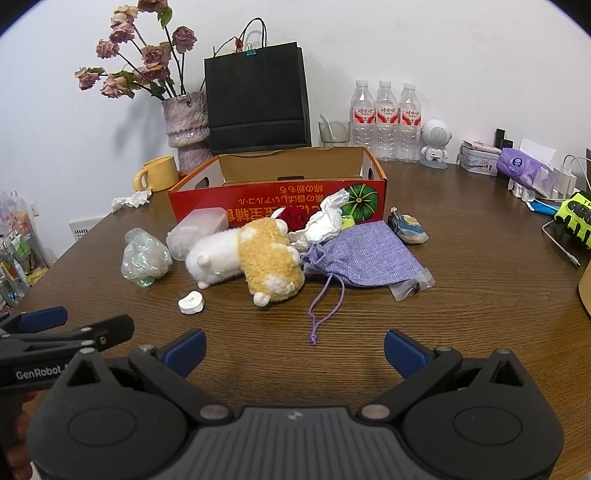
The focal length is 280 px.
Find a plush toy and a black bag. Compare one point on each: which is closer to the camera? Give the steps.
Plush toy: at (269, 264), depth ≈ 25.6 cm
Black bag: at (257, 94), depth ≈ 57.4 cm
Comparison: 25.6 < 57.4
Closer to the camera: plush toy
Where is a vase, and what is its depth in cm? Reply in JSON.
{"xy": [185, 112], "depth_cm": 60.8}
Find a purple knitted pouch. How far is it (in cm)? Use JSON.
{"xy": [366, 255], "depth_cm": 31.1}
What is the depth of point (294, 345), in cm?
23.6
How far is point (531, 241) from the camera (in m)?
0.332
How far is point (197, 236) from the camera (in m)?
0.337
